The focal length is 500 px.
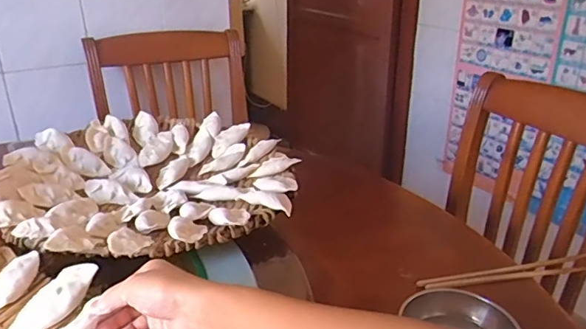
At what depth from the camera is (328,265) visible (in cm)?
66.5

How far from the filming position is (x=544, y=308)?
1.905 ft

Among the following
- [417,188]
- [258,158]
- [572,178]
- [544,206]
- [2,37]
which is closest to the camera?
[258,158]

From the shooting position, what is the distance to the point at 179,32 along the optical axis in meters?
1.364

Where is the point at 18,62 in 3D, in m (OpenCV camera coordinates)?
(-0.677, -0.253, 1.253)

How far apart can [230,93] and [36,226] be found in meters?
0.960

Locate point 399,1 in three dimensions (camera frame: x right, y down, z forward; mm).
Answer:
(451, -692, 2101)

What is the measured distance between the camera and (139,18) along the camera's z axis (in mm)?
1399

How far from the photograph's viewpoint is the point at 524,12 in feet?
5.668

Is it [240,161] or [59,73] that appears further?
[59,73]

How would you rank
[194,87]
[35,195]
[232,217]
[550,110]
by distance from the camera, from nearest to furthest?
[232,217]
[35,195]
[550,110]
[194,87]

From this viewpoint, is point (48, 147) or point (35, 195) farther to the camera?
point (48, 147)

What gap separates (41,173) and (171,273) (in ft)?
1.340

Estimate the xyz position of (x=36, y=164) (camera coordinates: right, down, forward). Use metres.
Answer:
(-0.364, -0.001, 0.720)

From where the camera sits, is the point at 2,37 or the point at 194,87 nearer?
the point at 2,37

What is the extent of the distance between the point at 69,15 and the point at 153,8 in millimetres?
220

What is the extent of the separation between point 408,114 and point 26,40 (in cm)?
153.8

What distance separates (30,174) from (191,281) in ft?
1.421

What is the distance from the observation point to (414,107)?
2213mm

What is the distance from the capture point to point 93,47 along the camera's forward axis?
126.0 cm

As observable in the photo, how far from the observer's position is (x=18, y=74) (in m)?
1.265

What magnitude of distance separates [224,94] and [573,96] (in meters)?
0.925

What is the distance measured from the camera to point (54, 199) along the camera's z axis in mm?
666
